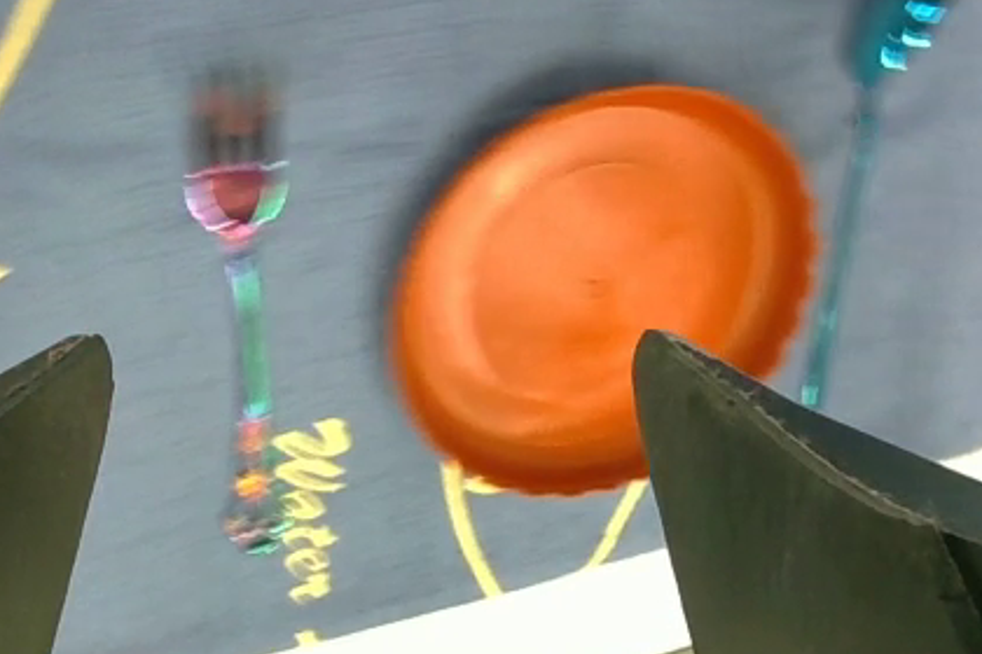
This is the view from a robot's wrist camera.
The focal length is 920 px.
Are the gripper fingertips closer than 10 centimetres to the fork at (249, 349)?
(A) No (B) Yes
A
